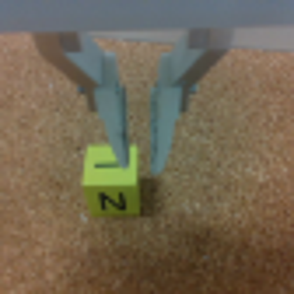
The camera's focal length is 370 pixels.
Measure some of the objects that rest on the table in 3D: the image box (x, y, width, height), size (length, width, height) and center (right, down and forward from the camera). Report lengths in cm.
- yellow cube: [80, 144, 60, 73], [6.9, 3.5, 3.9], [-2.4, 1.0, 25.9] cm

